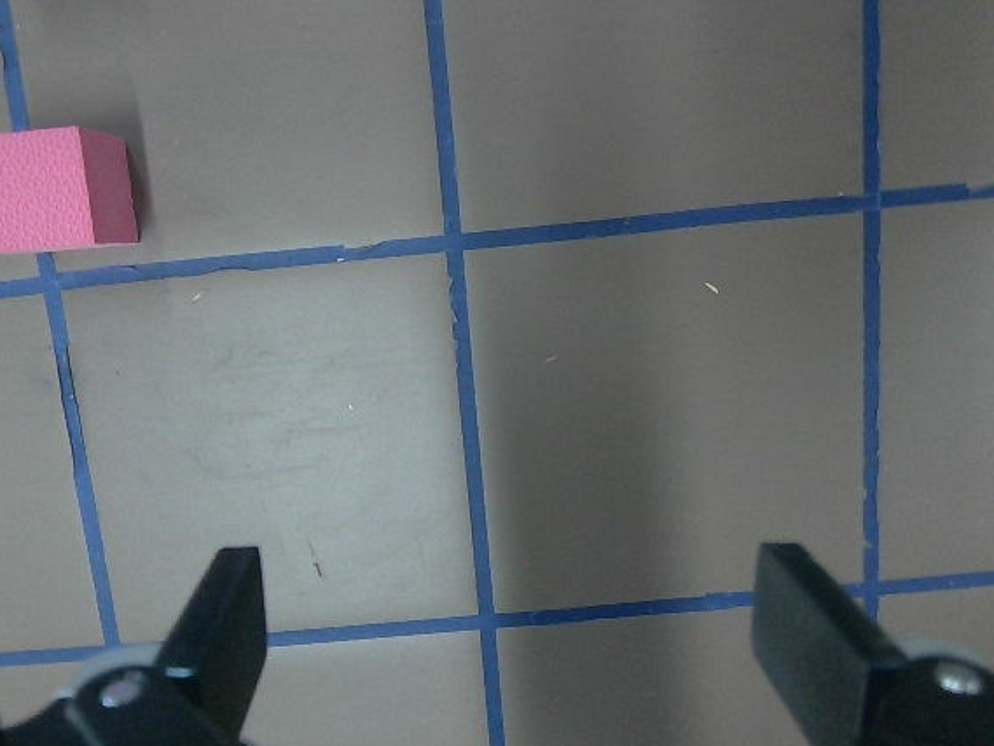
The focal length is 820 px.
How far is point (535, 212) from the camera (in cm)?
46.9
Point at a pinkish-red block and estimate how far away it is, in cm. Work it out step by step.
Location: (53, 189)
Opposite edges: (45, 130), (56, 249)
Size in pixels = √((56 − 45)² + (249 − 130)²) = 120 px
True size ≈ 5.9 cm
Distance from the camera = focal length × true size ÷ size in pixels = 820 × 5.9 ÷ 120 = 40.3 cm
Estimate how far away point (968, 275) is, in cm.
47.1
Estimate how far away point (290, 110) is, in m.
0.461
